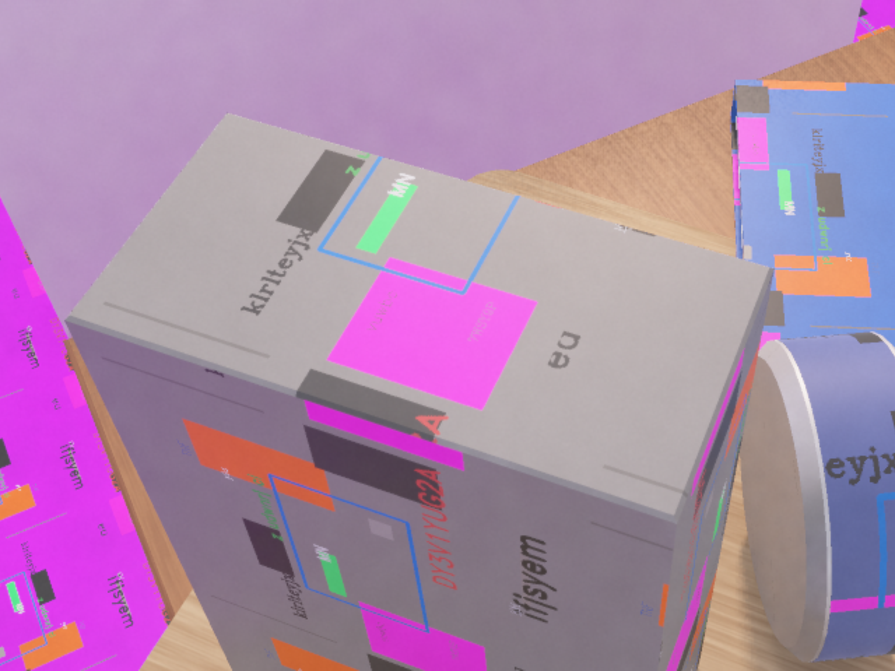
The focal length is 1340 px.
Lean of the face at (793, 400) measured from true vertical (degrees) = 44
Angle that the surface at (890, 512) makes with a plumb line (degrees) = 54
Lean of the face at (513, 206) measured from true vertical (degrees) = 90
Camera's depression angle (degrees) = 52
